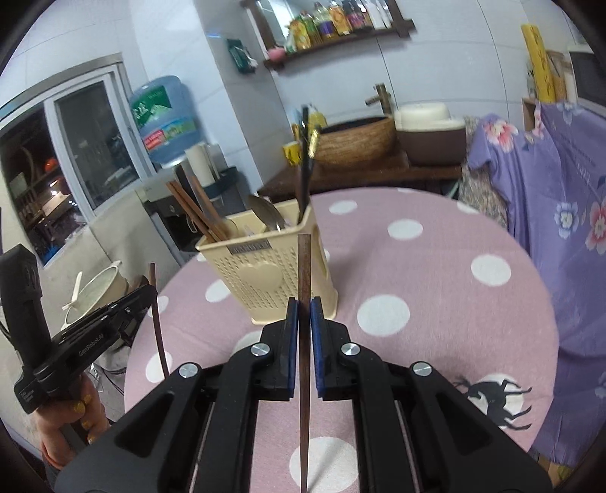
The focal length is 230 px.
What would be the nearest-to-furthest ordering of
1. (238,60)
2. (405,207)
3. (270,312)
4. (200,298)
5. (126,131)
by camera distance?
1. (270,312)
2. (200,298)
3. (405,207)
4. (238,60)
5. (126,131)

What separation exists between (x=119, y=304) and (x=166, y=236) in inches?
42.10

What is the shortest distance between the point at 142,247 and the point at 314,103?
1.13 meters

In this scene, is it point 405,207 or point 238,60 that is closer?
point 405,207

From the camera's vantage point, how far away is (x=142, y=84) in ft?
2.66

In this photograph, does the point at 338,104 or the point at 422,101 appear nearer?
the point at 422,101

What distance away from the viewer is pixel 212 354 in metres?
0.32

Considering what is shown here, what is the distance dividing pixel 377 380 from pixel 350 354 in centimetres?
1.6

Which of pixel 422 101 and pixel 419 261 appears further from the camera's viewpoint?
pixel 422 101

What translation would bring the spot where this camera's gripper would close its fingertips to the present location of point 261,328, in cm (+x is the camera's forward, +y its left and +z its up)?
(20.5, 6.6, -9.0)

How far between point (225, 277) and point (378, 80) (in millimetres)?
1099

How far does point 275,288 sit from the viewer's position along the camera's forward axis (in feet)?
0.92

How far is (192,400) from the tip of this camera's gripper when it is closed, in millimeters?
84

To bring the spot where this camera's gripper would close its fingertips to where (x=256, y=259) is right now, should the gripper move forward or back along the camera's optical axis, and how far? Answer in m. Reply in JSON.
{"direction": "forward", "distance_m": 0.126}

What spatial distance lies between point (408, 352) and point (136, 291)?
29.3cm

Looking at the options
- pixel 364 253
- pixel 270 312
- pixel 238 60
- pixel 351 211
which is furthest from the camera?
pixel 238 60

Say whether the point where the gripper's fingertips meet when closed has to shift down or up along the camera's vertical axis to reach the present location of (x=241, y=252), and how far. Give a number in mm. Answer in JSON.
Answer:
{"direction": "up", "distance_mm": 28}

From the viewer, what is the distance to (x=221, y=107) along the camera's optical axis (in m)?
0.83

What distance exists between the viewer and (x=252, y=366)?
0.07 m

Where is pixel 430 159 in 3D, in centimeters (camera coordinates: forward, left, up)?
(60.1, -38.6, 26.1)

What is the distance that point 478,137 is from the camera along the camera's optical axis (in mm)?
510

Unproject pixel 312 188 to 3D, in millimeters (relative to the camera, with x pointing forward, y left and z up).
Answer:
(845, -32, 208)

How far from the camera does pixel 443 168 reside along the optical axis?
0.60 metres

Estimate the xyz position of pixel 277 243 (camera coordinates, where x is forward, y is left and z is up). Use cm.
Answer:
(23.7, 2.7, 0.1)

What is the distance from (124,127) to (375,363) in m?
1.35

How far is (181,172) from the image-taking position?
2.597ft

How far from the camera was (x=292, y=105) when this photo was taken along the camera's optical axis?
3.612 feet
